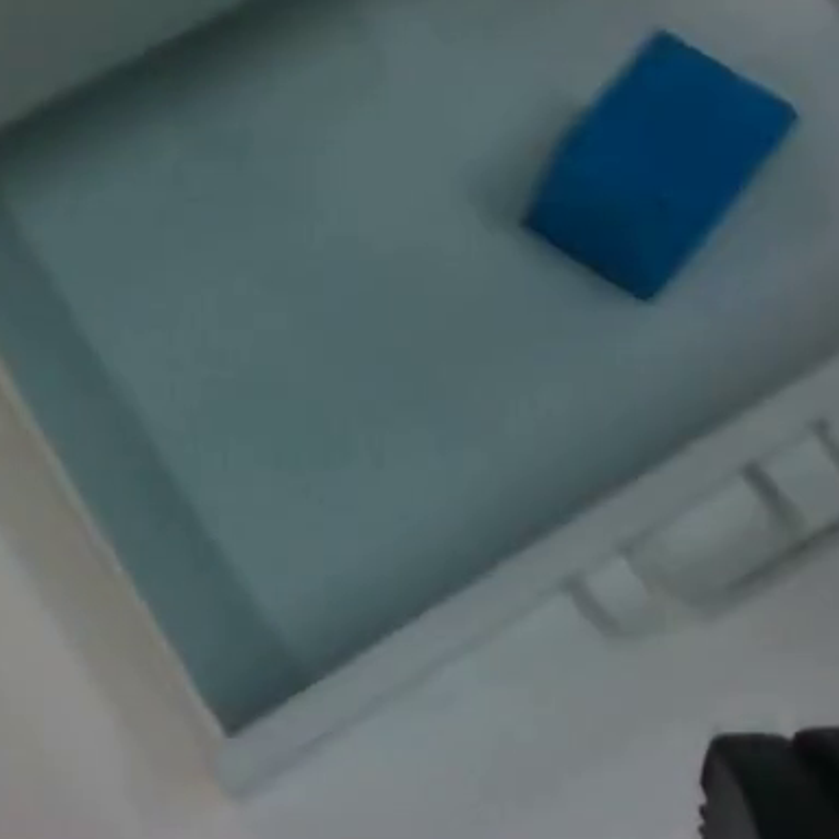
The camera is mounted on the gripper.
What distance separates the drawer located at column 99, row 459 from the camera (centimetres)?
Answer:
The distance between the lens and the drawer located at column 99, row 459 is 40.3 centimetres.
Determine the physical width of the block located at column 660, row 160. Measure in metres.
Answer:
Measured across, the block located at column 660, row 160 comes to 0.049 metres.
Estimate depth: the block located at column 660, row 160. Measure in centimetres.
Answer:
Seen from the camera, the block located at column 660, row 160 lies at a depth of 38.6 centimetres.
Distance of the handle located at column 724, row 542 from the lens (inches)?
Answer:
Looking through the camera, the handle located at column 724, row 542 is about 15.4 inches away.
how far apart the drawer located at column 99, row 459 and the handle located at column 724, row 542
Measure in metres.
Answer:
As the crow flies, the drawer located at column 99, row 459 to the handle located at column 724, row 542 is 0.185 metres.
